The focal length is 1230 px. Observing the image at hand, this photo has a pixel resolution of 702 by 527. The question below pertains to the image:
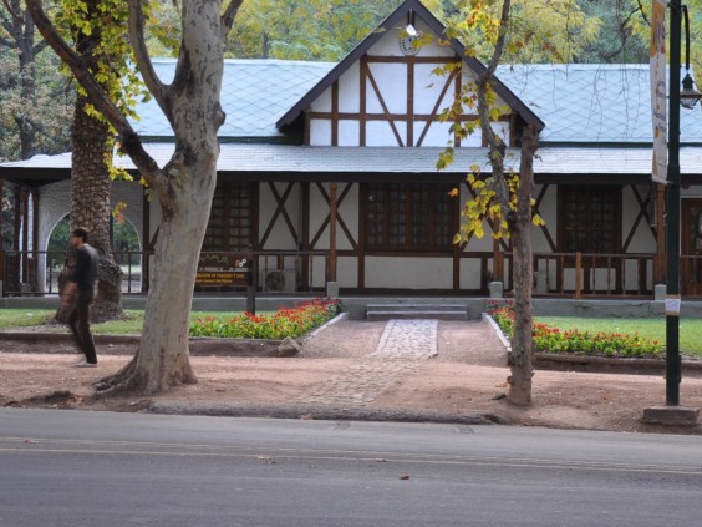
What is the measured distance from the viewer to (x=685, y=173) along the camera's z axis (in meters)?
27.3

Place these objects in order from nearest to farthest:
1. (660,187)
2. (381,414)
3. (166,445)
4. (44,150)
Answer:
(166,445) < (381,414) < (660,187) < (44,150)

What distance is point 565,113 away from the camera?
106ft

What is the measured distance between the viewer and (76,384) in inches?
584

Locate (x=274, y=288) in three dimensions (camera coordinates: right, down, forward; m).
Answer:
(-1.84, 0.60, 29.87)

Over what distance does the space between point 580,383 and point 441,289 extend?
47.8ft

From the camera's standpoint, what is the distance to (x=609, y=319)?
2687 centimetres

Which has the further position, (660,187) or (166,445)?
(660,187)

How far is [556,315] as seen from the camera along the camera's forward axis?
27762 millimetres

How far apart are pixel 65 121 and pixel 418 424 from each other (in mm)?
29062

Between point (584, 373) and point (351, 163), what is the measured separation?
12.0 m

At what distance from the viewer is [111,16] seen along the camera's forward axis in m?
17.0

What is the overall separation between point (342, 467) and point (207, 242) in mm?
21672

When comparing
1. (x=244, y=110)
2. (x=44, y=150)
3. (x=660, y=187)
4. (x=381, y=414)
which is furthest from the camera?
(x=44, y=150)

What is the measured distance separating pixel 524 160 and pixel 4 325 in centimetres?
1208

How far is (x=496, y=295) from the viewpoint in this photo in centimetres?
2806

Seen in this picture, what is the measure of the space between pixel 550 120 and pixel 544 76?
240cm

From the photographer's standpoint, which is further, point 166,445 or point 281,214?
point 281,214

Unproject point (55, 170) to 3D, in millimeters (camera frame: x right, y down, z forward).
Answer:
(-6646, -2105, 27952)

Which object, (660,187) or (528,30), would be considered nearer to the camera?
(528,30)

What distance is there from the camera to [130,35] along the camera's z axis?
13.6 metres

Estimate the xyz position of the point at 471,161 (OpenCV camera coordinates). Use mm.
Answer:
(2873, -2440, 29365)

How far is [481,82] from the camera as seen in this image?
1417 centimetres
